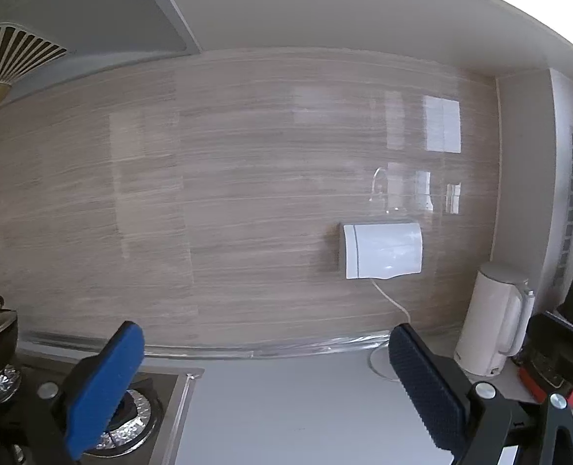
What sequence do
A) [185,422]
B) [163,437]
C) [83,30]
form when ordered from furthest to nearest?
[185,422] → [163,437] → [83,30]

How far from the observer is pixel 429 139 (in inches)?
24.84

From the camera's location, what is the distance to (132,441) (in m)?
0.403

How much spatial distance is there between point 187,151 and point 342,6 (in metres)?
0.416

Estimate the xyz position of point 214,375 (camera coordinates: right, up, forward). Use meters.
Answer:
(-0.165, -0.334, 0.637)

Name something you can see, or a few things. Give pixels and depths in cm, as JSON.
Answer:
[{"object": "steel gas hob", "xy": [124, 417], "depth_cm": 43.4}, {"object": "white electric kettle", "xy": [498, 318], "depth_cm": 51.3}, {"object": "beige tiled wall", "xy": [246, 221], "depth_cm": 64.2}, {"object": "grey kitchen countertop", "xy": [296, 432], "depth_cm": 47.5}, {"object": "white wall box", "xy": [381, 249], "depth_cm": 62.9}]

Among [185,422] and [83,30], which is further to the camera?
[185,422]

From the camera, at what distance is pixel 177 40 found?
45.8 centimetres

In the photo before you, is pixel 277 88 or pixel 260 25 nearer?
pixel 260 25

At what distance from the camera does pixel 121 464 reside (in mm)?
348

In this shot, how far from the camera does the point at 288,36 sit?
19.73 inches

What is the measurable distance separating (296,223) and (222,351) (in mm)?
369

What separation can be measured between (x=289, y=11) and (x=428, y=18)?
9.18 inches

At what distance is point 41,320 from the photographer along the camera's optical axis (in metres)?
0.659

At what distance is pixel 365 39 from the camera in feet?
1.669

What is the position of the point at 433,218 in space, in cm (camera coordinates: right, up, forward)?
(35.9, 3.7, 67.7)

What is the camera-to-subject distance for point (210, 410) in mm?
525

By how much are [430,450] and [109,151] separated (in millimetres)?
892
